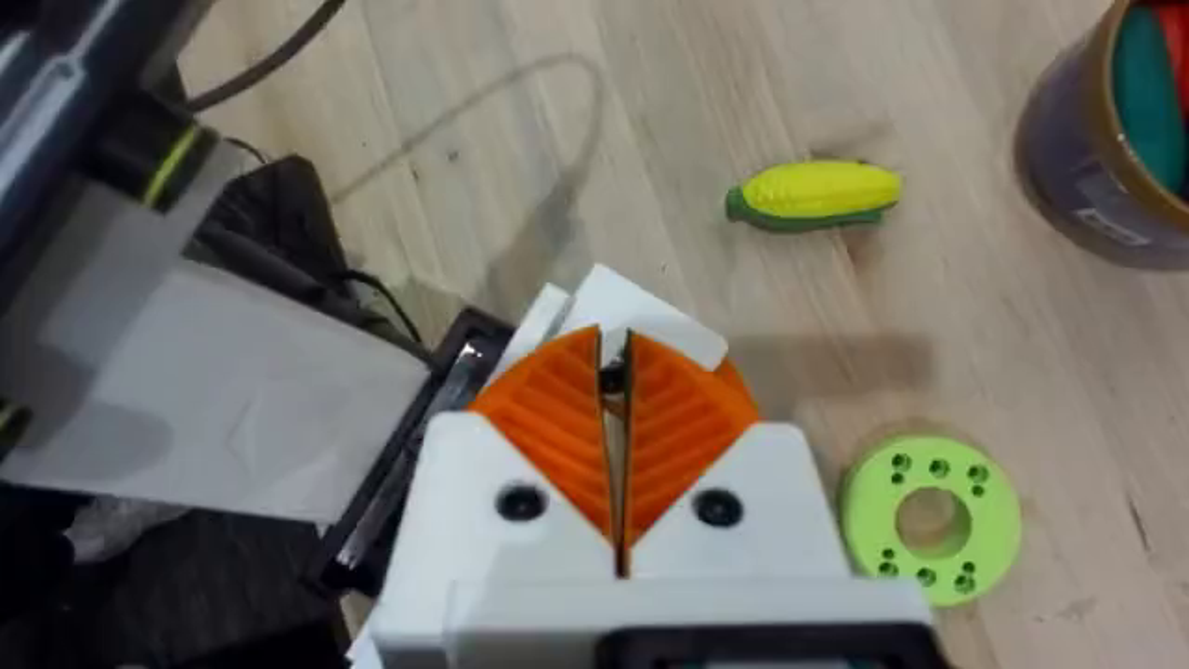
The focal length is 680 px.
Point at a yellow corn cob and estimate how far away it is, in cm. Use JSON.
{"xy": [818, 190], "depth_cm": 34.8}
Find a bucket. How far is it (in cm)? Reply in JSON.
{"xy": [1095, 149], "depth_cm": 28.6}
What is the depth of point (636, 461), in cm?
12.6
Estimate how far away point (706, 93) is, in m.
0.392
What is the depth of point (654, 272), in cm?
39.4
